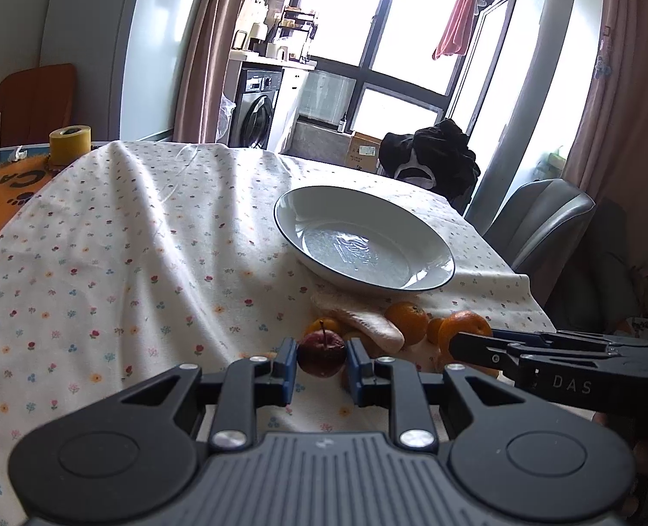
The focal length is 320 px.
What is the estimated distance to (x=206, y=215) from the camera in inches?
13.99

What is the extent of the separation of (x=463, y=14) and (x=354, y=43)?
3.836 feet

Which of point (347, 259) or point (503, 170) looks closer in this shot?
point (347, 259)

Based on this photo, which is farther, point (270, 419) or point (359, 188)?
point (359, 188)

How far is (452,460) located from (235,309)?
226 millimetres

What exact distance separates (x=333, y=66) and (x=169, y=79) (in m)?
2.040

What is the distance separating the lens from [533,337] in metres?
0.192

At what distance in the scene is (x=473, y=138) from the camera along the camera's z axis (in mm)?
1787

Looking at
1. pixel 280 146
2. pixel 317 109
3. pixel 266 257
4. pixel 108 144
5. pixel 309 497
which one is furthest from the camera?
pixel 317 109

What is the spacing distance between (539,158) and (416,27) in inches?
73.52

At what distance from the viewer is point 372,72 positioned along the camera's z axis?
247.5cm

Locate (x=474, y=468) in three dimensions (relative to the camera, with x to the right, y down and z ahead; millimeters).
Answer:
(29, 39, 46)

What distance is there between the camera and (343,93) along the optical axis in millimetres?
2697

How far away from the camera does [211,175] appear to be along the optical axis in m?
0.451

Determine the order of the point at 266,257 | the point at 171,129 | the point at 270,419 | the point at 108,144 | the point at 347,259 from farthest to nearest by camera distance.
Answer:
the point at 171,129 > the point at 108,144 > the point at 347,259 > the point at 266,257 > the point at 270,419

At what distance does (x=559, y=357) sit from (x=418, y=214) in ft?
1.403

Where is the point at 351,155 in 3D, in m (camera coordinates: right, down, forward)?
(0.228, -0.882, 2.529)

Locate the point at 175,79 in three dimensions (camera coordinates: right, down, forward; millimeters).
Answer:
(-569, -711, 989)

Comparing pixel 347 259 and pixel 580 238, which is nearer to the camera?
pixel 347 259

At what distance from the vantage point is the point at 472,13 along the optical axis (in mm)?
1461

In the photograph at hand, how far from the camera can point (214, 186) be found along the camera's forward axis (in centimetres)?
41.9

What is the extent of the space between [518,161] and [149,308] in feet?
4.770

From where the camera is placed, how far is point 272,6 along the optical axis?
2164 mm
